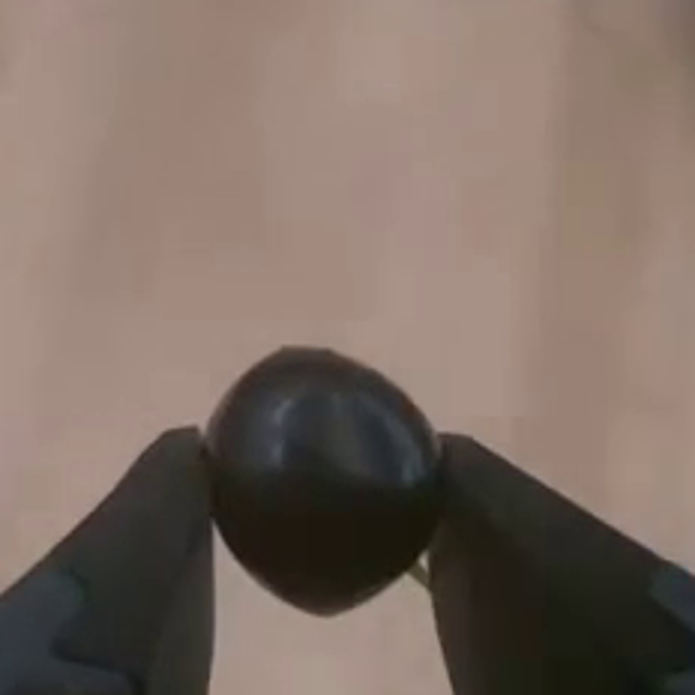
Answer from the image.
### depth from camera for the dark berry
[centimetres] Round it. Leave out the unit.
9

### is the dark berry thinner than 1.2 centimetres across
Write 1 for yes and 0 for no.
0

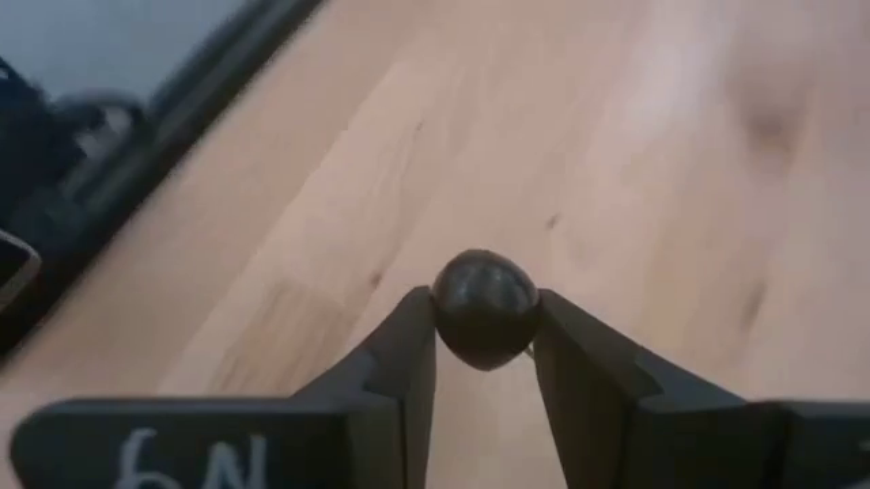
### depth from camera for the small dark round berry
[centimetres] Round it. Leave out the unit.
9

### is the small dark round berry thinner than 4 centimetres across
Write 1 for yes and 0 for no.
1

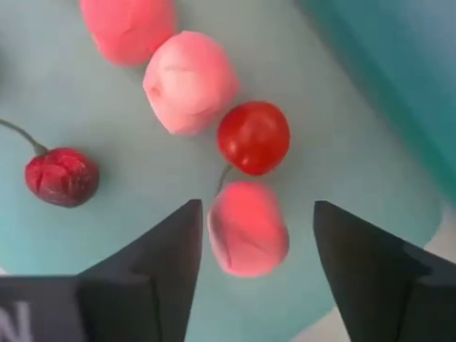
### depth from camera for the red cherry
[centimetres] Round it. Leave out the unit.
10

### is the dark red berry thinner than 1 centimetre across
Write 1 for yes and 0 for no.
0

